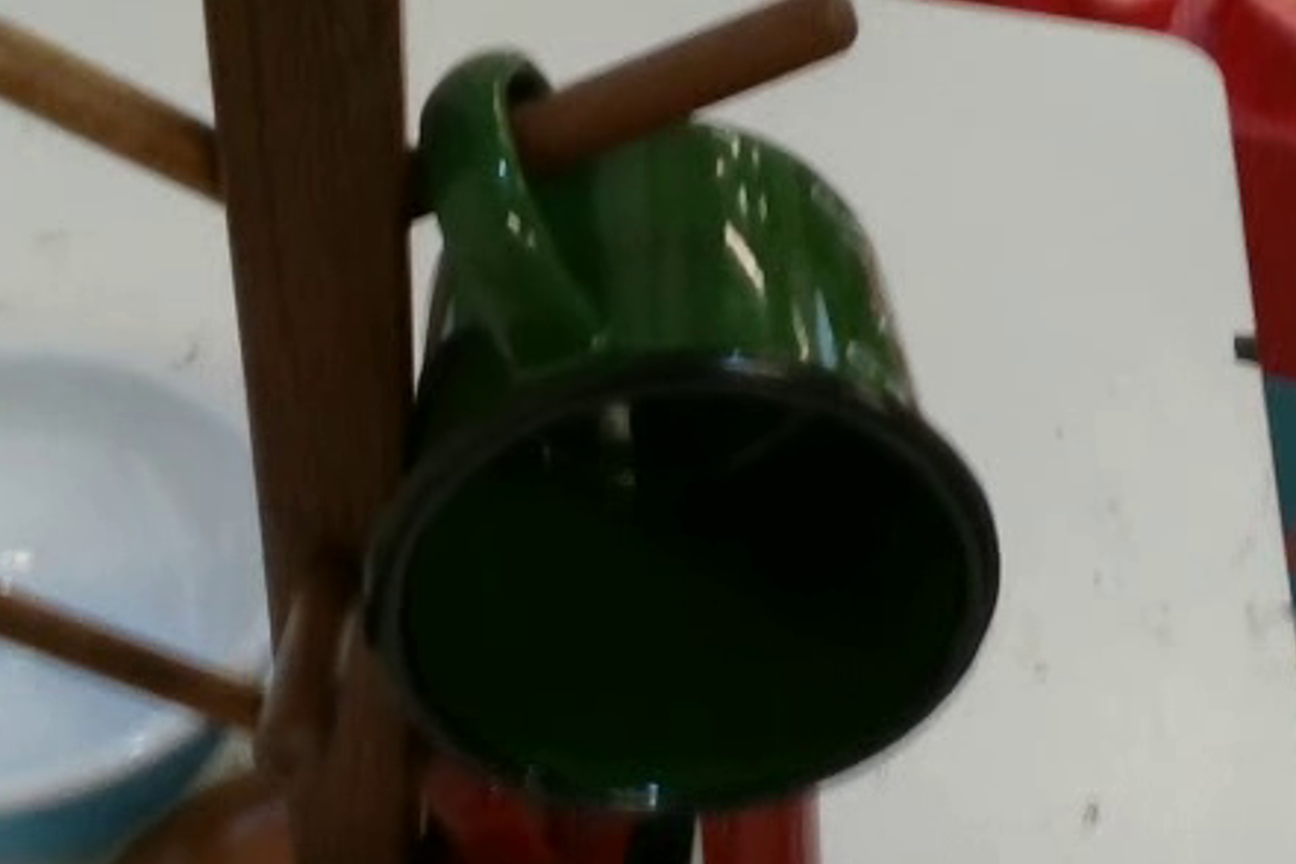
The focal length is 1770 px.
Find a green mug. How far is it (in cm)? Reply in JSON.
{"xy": [683, 565], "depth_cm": 30.0}
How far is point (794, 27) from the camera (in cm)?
21.5
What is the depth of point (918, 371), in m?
0.616
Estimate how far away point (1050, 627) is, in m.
0.550
